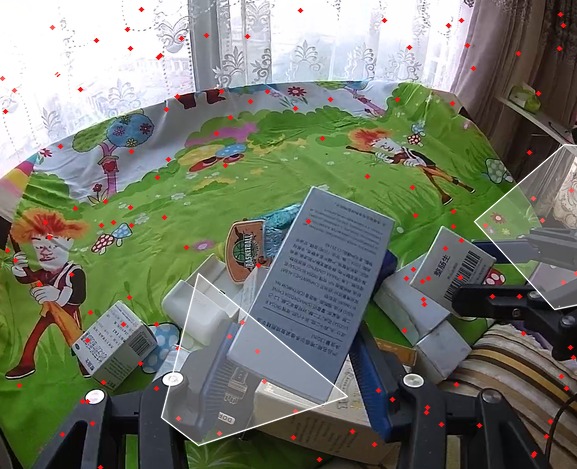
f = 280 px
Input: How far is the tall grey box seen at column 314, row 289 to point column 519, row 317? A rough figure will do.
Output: The tall grey box seen at column 314, row 289 and point column 519, row 317 sit about 4in from each other.
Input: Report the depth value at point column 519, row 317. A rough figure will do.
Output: The distance between the camera and point column 519, row 317 comes out to 4in.
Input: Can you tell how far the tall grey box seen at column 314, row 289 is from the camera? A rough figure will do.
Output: The tall grey box seen at column 314, row 289 has a depth from the camera of 4in.
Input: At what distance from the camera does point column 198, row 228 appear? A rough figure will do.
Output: The distance from the camera to point column 198, row 228 is 13in.
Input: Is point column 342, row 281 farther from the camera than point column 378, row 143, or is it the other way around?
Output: Depth comparison of point column 342, row 281 and point column 378, row 143: the farther is point column 378, row 143.
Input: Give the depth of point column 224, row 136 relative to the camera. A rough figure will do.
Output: In this image, the depth of point column 224, row 136 is roughly 20in.
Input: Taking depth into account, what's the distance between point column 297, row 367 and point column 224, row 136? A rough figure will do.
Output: In the real scene, point column 297, row 367 and point column 224, row 136 are separated by 20in, point to point.
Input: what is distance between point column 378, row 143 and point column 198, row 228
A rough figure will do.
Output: distance from point column 378, row 143 to point column 198, row 228 is roughly 15in
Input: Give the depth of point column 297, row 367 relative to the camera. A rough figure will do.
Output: Seen from the camera, point column 297, row 367 lies at a depth of 4in.
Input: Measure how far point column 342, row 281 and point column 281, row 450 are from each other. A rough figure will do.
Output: The direct distance between point column 342, row 281 and point column 281, row 450 works out to 6in.
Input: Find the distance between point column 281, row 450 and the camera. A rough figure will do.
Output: The distance from the camera to point column 281, row 450 is 7in.
